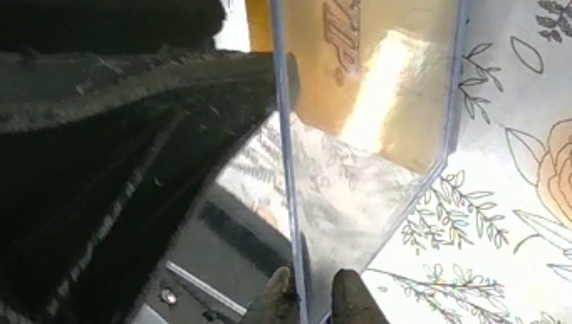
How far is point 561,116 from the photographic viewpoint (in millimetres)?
152

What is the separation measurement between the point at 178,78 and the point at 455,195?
8.5 centimetres

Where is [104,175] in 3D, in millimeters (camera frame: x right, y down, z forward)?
(-34, 3, 137)

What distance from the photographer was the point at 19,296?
0.13 m

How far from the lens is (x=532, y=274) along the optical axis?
0.19 metres

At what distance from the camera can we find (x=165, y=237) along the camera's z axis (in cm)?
15.5

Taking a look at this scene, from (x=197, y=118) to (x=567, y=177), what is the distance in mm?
83

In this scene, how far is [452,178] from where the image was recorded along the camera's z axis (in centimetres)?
18.6

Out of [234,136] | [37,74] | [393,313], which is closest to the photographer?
[37,74]

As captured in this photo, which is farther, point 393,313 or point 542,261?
point 393,313

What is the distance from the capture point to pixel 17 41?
0.15 metres

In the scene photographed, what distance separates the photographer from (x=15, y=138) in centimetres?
11.7

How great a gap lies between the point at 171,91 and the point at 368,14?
45 millimetres

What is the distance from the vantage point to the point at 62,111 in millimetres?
114

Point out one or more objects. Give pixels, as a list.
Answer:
- clear tray [364, 193]

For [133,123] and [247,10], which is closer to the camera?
[133,123]

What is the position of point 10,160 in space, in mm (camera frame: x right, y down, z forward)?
(-44, 0, 119)
